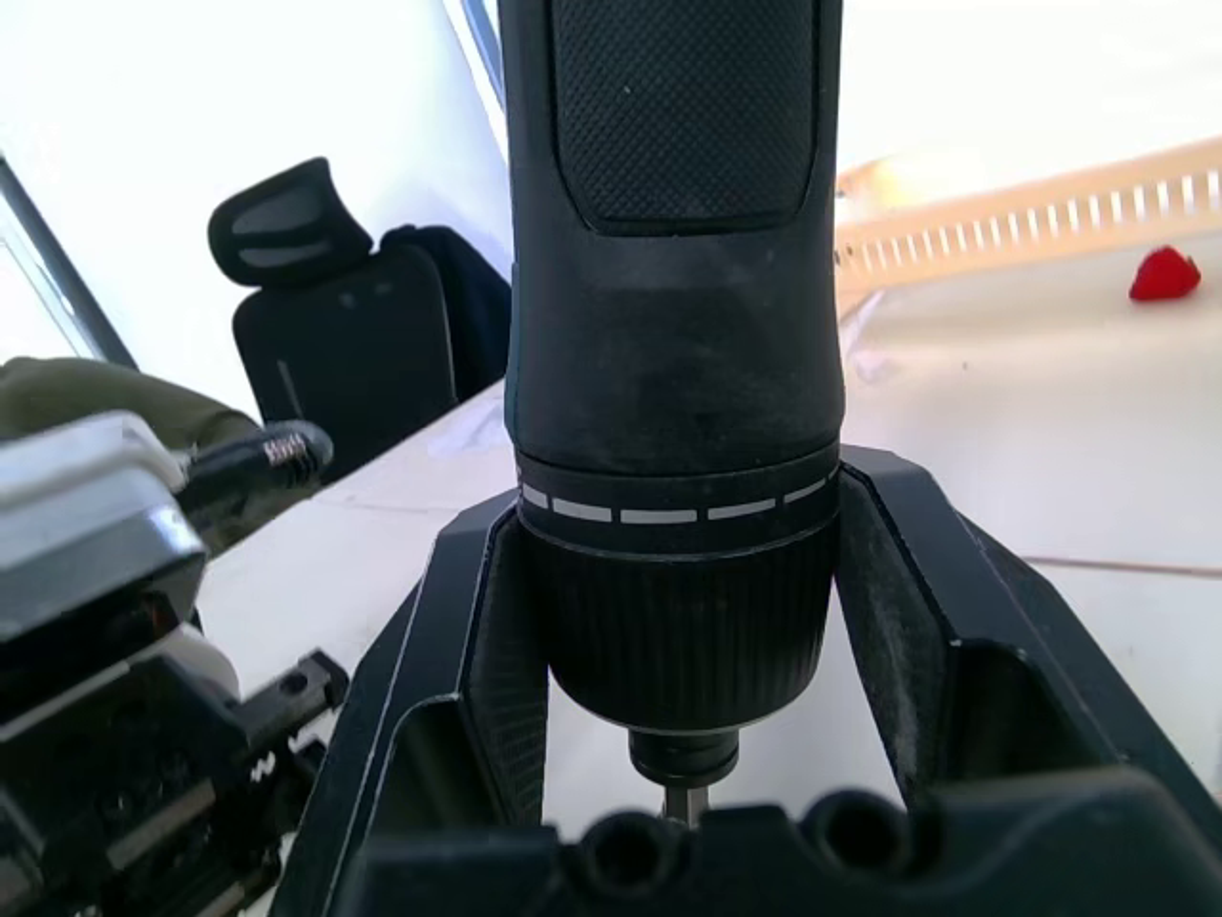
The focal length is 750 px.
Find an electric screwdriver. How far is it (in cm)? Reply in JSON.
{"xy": [676, 390], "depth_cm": 7.0}
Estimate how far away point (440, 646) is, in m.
0.07
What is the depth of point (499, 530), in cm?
8.3
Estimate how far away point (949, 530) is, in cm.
7.0
